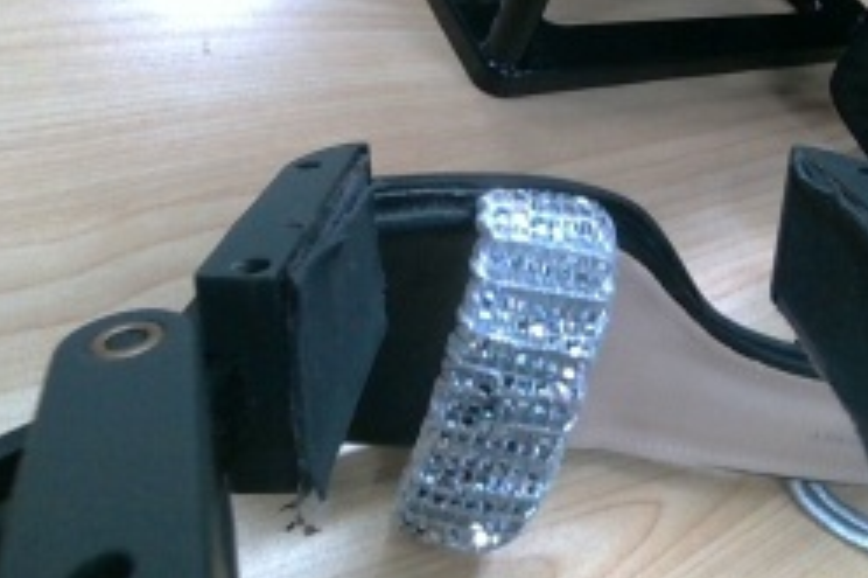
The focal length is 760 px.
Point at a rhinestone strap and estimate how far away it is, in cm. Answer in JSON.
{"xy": [540, 292], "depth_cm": 14.7}
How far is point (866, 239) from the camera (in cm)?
9.1
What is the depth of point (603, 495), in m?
0.228
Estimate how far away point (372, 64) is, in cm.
30.4
